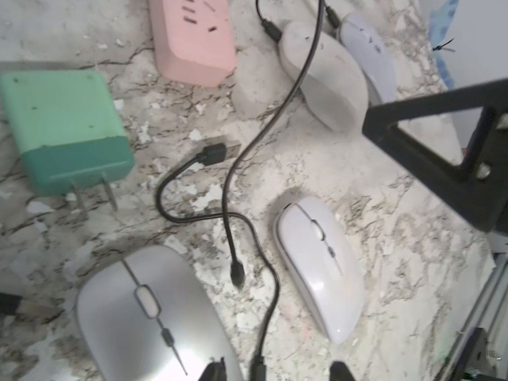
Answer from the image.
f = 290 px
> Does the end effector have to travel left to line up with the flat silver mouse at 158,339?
Yes
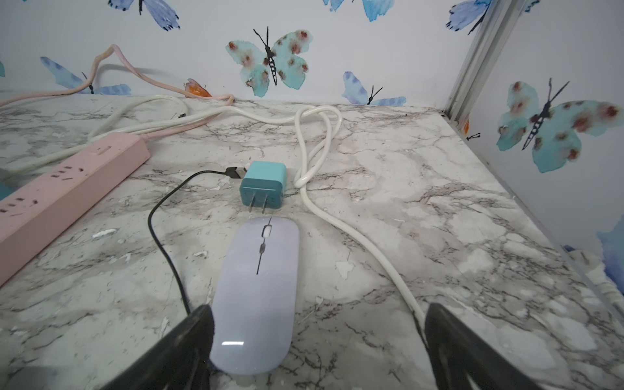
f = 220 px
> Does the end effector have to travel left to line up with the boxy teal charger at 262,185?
Yes
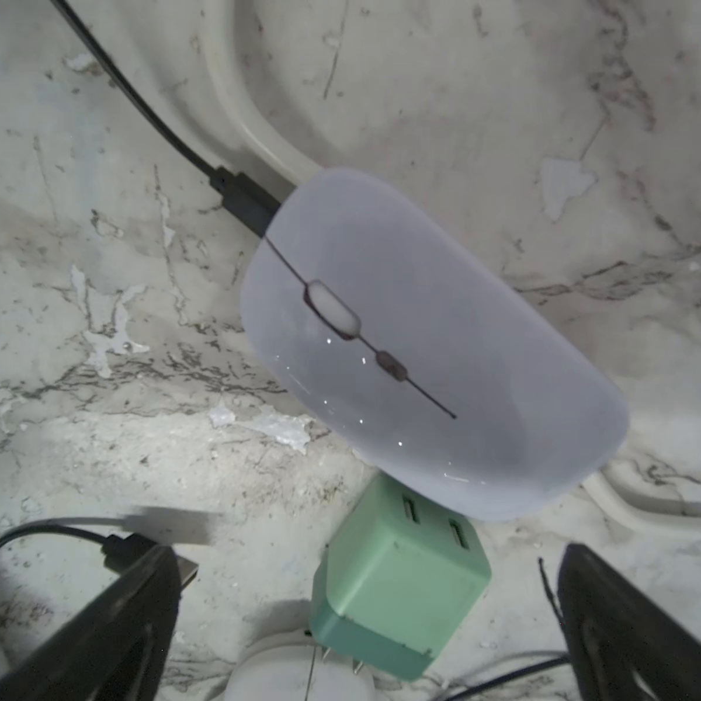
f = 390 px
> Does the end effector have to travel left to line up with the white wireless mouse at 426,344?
No
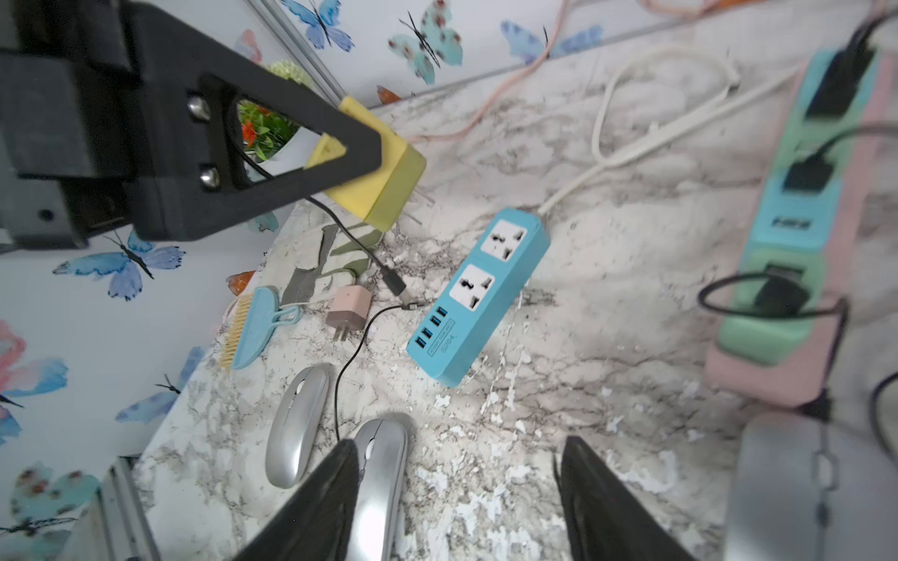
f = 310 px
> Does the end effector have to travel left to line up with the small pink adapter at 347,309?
Yes
